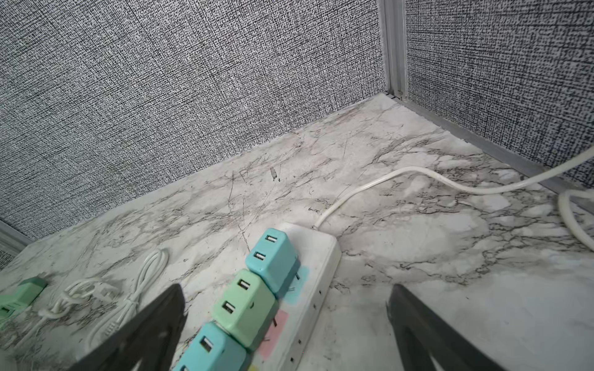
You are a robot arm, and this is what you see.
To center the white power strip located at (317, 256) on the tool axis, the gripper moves 2.8 cm to the right and 7.6 cm down.
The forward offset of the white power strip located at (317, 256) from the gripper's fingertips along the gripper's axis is 9.9 cm.
